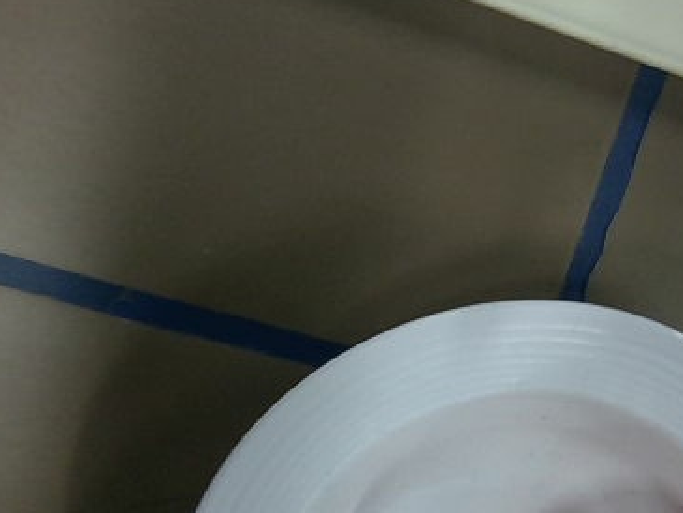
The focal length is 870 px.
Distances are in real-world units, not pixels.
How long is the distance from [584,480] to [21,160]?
207 mm

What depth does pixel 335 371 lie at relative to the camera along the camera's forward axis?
0.826ft

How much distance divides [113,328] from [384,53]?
0.396 feet

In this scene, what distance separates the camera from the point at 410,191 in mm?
280

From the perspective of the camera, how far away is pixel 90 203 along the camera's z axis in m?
0.277

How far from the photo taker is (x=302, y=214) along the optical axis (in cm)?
28.0

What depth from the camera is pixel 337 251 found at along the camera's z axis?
28.2cm

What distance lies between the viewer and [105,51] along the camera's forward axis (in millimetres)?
271

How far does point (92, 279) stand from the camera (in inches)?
11.01

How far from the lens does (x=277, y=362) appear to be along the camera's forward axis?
11.25 inches

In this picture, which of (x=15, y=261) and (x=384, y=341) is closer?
(x=384, y=341)

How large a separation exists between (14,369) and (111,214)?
58mm

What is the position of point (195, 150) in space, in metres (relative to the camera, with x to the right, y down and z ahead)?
(-0.044, -0.032, 0.276)

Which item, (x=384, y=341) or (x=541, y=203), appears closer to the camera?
(x=384, y=341)

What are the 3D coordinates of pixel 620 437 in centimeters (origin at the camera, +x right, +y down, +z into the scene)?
(9.2, 5.9, 27.5)

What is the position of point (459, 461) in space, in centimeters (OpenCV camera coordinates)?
(3.9, 6.8, 28.1)

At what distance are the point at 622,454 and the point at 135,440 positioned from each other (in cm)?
16.0

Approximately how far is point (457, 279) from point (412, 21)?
0.082m

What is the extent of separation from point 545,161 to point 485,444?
0.095 metres

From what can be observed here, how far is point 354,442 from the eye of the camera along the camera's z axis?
0.858 ft
